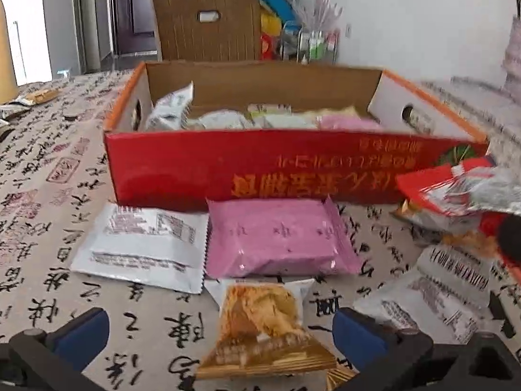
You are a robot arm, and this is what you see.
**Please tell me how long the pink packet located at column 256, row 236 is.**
8.9 centimetres.

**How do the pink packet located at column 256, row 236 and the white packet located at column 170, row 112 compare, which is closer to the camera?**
The pink packet.

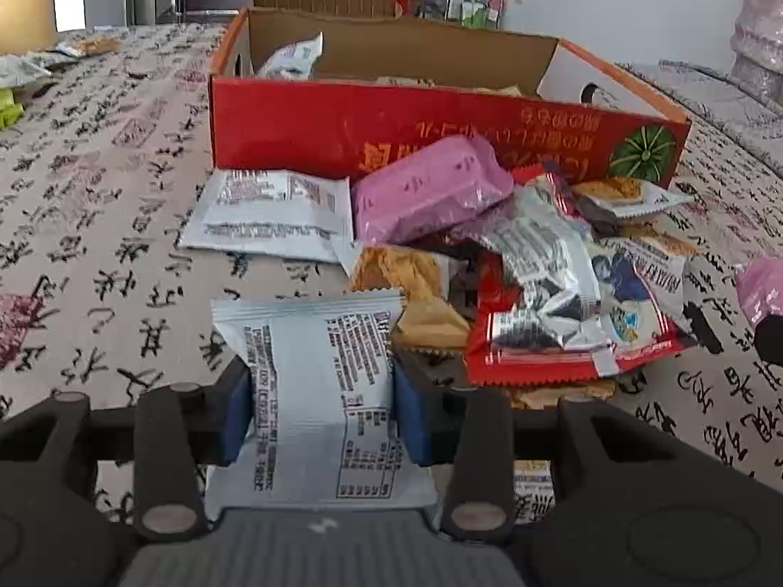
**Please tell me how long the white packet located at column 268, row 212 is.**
8.2 centimetres.

